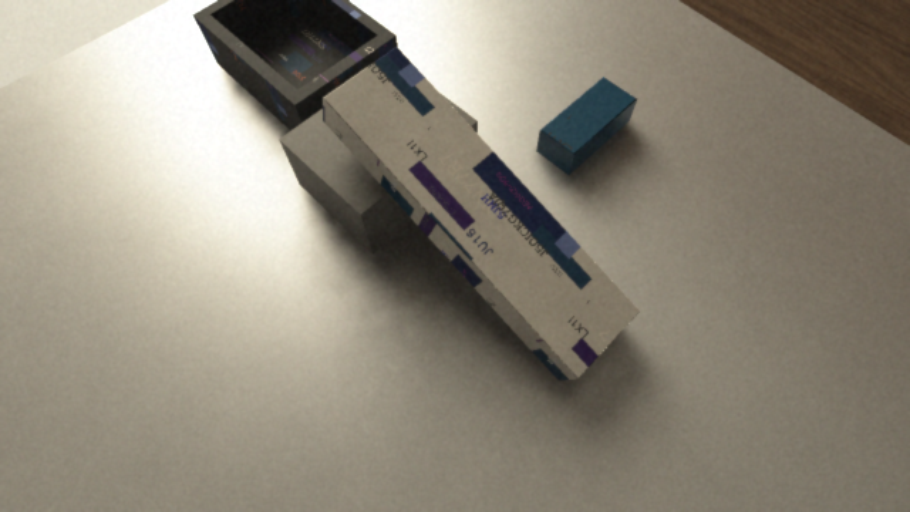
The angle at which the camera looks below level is 62 deg.
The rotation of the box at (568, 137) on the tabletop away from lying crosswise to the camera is 45 deg.
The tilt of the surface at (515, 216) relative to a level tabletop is 19 deg.
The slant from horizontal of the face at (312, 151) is 0 deg.
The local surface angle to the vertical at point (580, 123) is 90 deg.
